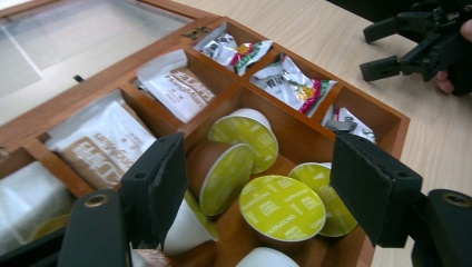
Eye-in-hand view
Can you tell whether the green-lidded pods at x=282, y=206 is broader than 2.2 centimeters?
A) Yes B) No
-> A)
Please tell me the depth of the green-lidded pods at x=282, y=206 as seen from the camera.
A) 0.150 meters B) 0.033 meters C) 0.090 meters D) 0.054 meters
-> A)
